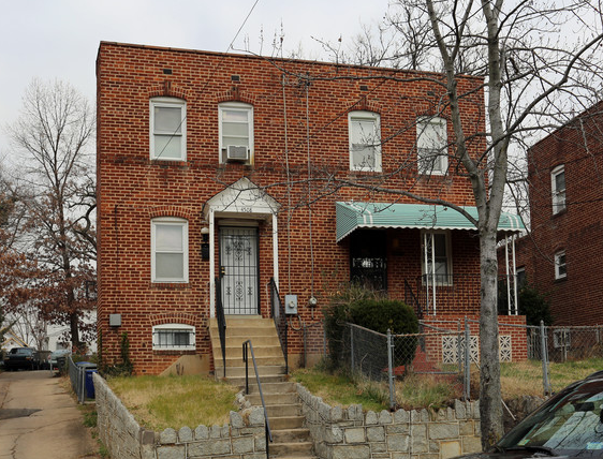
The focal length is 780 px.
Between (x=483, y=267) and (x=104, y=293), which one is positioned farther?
(x=104, y=293)

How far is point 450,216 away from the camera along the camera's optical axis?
17.7m

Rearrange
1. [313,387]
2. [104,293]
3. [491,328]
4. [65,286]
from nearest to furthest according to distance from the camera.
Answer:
[491,328] → [313,387] → [104,293] → [65,286]

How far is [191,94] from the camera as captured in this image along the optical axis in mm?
17832

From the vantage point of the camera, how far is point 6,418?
1872 centimetres

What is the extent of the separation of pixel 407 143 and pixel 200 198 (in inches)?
202

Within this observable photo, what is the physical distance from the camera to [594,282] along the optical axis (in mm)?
22879

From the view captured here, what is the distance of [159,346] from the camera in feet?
55.2

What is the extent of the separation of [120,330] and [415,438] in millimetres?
7632

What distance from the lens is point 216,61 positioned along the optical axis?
18.1 metres

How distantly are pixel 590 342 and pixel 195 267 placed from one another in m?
9.15

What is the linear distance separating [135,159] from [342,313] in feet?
20.4

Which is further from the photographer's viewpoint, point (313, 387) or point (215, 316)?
point (215, 316)

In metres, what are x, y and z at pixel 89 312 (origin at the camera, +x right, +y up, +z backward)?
(-10.52, -4.13, -38.66)

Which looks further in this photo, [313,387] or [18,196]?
[18,196]

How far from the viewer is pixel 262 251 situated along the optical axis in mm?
17737

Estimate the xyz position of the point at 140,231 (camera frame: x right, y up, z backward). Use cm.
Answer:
(-355, -4, -1713)

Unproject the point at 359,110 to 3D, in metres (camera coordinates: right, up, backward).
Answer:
(1.41, 2.85, -18.76)

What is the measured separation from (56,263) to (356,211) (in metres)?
24.6

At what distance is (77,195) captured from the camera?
1529 inches

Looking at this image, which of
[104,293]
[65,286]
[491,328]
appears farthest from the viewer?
[65,286]

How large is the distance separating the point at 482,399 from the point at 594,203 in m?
15.1

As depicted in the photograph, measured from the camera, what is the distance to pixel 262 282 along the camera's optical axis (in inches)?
695
